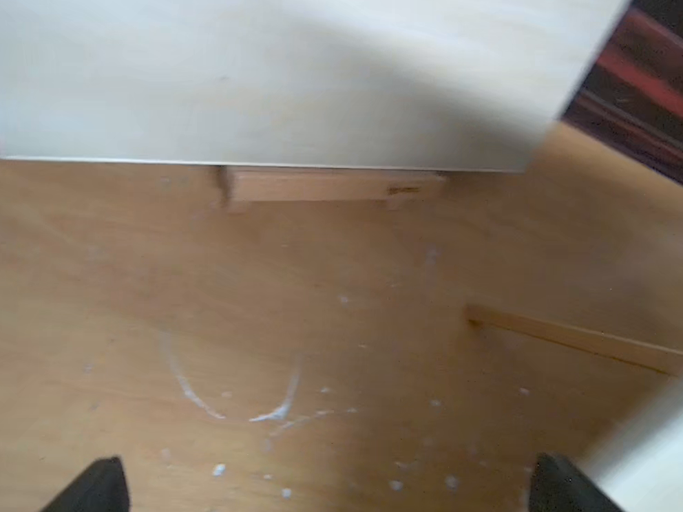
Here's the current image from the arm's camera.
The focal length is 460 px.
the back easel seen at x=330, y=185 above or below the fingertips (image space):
Above.
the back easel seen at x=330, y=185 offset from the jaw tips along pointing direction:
0.26 m.
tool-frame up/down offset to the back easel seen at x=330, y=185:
Down by 0.05 m.
